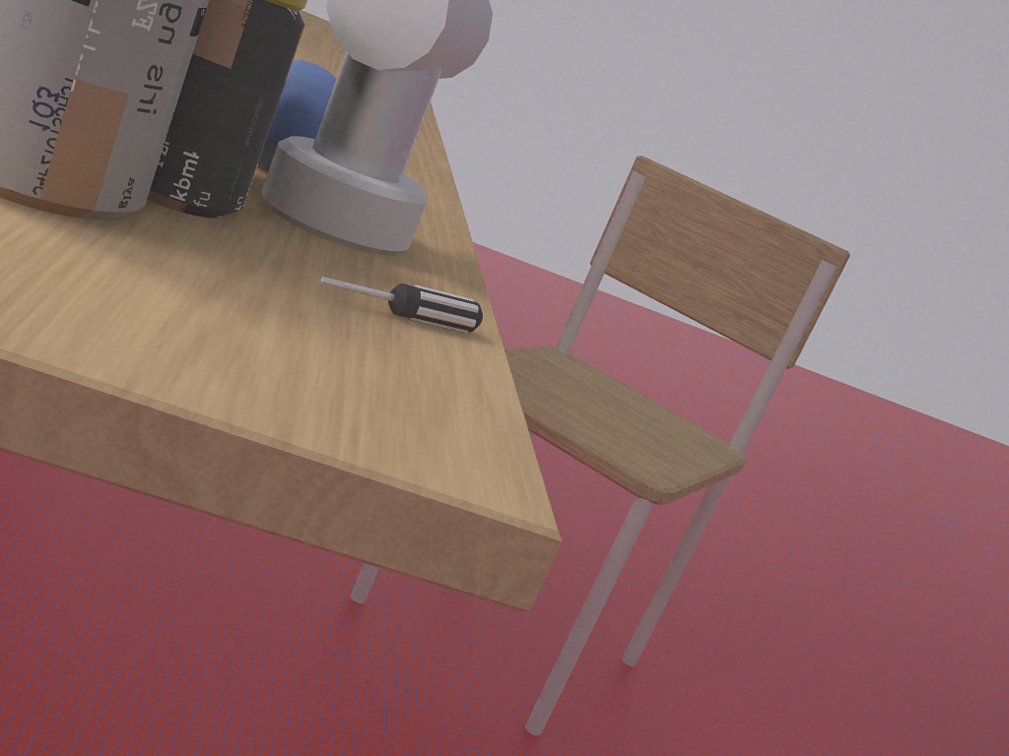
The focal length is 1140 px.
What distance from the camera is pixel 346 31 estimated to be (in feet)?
1.812

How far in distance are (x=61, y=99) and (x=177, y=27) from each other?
52 millimetres

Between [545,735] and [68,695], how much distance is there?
72.8 centimetres

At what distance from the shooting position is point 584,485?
2.896 metres

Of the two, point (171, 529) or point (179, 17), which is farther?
point (171, 529)

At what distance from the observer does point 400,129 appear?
1.891 ft

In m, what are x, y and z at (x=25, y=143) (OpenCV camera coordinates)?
(-0.178, -0.087, 0.422)

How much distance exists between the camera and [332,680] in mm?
1711

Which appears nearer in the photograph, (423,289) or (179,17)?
(179,17)

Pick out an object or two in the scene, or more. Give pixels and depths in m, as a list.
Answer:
- screwdriver [423,304]: 0.494 m

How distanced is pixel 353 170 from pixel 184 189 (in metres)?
0.099

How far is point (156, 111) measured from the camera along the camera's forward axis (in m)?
0.447

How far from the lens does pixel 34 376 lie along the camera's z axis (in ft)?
1.038

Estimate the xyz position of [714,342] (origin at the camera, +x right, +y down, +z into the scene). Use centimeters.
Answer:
(98.4, -16.8, 532.5)

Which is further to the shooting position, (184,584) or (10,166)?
(184,584)

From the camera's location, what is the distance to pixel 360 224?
57.0 cm

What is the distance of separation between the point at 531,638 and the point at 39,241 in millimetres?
1755

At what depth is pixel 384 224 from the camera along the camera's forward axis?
0.577m
